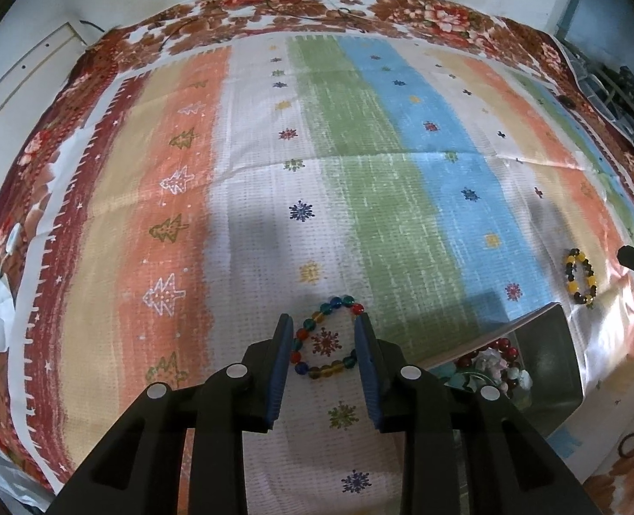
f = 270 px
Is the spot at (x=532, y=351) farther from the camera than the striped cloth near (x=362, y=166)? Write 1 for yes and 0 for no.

0

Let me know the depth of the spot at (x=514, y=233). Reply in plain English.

The estimated depth of the spot at (x=514, y=233) from the camera is 24.9 cm.

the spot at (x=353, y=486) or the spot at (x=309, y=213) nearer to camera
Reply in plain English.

Between the spot at (x=353, y=486) and the spot at (x=309, y=213), the lens is nearest to the spot at (x=353, y=486).

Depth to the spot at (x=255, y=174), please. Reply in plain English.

From where the picture was taken, the spot at (x=255, y=174) is about 26.8 cm away.

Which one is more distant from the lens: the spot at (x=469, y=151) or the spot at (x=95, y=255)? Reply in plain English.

Measured from the camera, the farther of the spot at (x=469, y=151) and the spot at (x=95, y=255) is the spot at (x=469, y=151).

